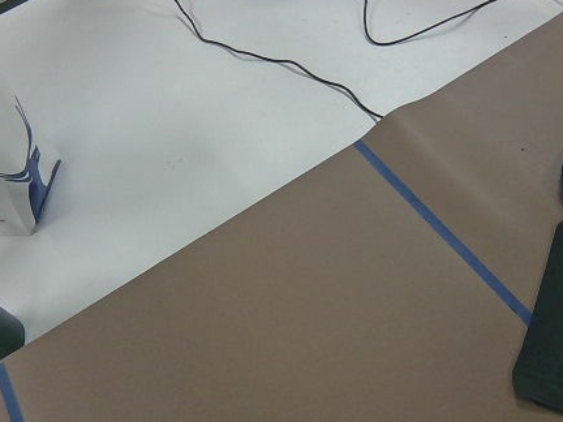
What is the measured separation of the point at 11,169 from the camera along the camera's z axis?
0.69 m

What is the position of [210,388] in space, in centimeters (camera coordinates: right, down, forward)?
(-6.0, 15.1, 51.9)

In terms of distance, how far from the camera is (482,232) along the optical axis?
1.794 feet

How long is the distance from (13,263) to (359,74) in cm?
50.5

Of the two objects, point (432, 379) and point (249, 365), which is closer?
point (432, 379)

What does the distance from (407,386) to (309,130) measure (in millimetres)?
397

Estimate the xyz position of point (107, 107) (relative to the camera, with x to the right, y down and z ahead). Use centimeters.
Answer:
(-24.8, -14.8, 88.7)

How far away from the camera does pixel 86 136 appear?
863mm

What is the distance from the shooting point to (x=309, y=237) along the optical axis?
579mm

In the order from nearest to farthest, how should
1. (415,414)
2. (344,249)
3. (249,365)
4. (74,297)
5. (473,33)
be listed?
(415,414) < (249,365) < (344,249) < (74,297) < (473,33)

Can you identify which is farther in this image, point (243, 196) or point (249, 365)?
point (243, 196)

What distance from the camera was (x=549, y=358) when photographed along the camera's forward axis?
47.3cm

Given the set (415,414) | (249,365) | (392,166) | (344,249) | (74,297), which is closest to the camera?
(415,414)

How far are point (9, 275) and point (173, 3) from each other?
0.50 m

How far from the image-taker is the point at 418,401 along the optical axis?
18.80 inches

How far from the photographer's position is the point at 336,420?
484 millimetres

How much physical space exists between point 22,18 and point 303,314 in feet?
2.60

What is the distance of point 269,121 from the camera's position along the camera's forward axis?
31.99 inches

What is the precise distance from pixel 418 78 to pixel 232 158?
0.27 m

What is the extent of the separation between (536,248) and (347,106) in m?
0.35

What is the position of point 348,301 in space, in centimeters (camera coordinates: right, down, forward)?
(6.0, 8.1, 53.6)

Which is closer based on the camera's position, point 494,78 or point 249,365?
point 249,365

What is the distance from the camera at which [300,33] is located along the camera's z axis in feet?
2.95
